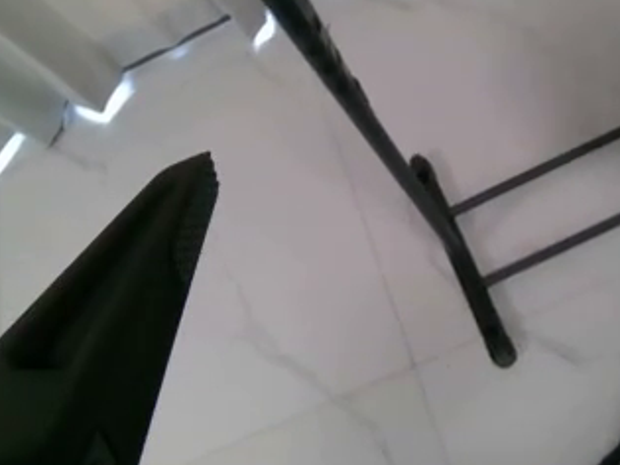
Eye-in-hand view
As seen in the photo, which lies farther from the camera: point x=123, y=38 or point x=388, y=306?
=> point x=123, y=38
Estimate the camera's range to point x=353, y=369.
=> 1.1 m
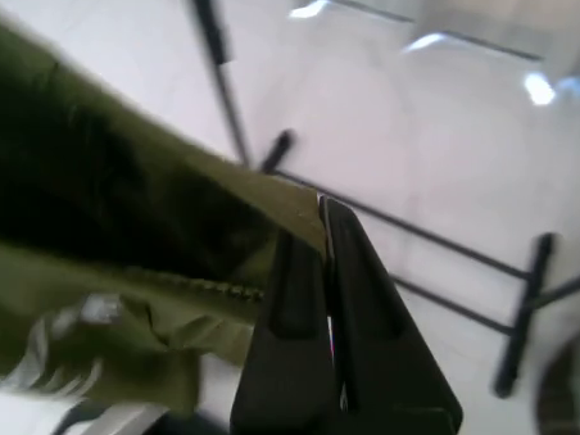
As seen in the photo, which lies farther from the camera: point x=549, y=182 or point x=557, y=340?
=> point x=549, y=182
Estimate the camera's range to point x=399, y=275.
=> 1.0 m
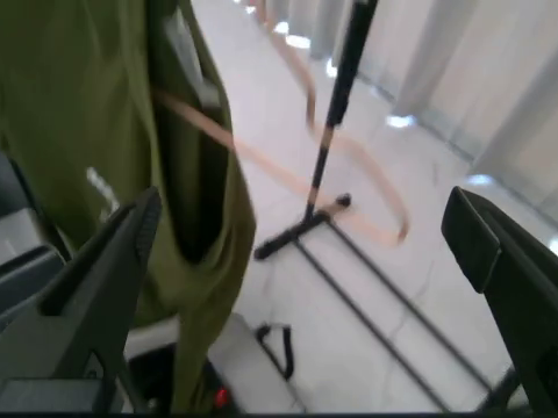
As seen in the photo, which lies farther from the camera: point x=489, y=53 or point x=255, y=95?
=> point x=255, y=95
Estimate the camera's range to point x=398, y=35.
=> 1.5 m
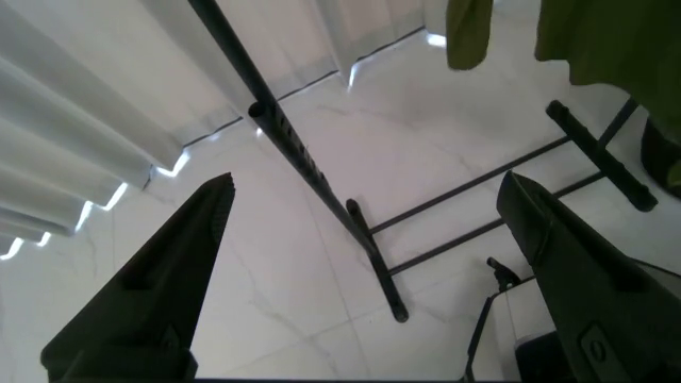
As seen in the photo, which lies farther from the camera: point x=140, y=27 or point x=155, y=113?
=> point x=155, y=113
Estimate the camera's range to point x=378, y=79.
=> 1.3 m
